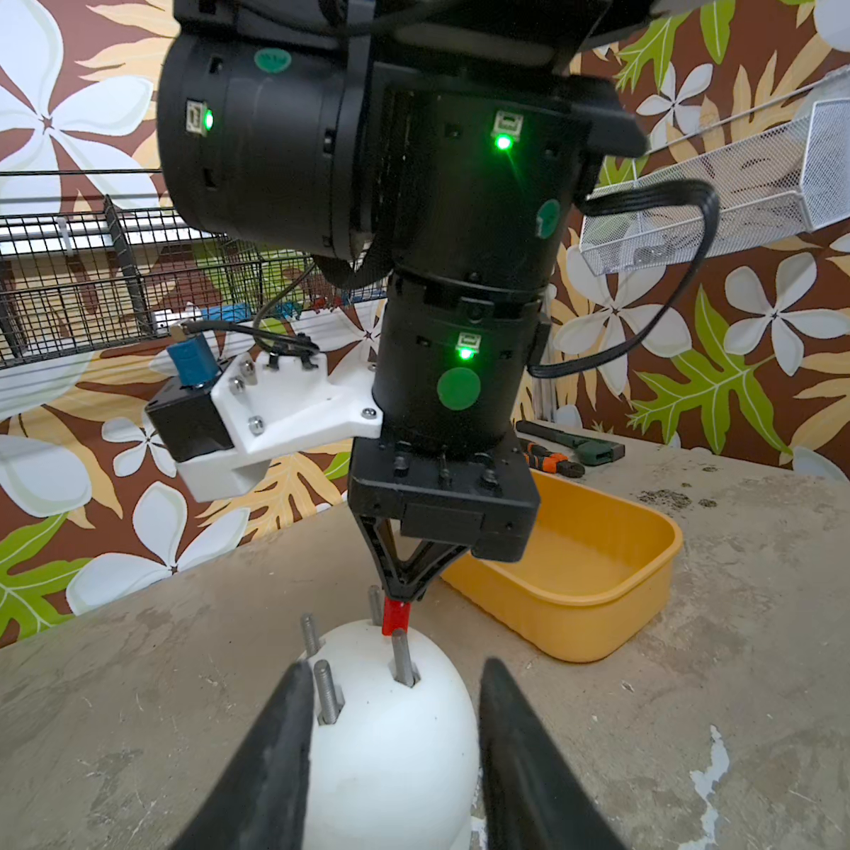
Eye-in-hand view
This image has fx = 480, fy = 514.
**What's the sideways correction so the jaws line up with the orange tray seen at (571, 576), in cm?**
I'd say 16.8 cm right.

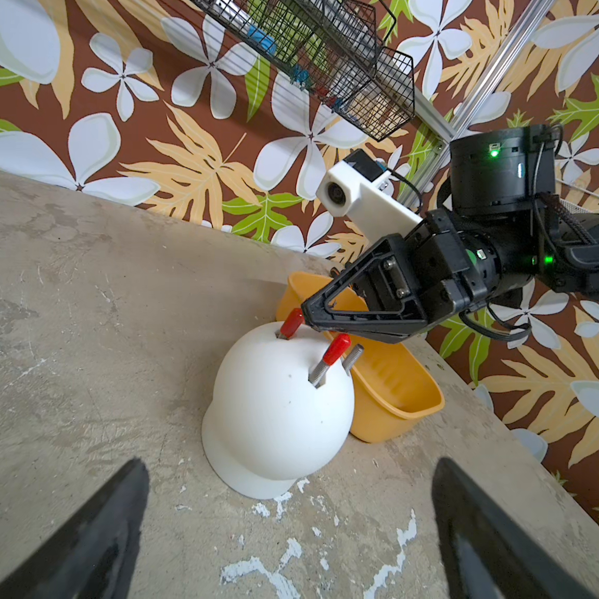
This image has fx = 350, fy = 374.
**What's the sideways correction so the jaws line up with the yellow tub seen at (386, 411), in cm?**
I'd say 9.8 cm right.

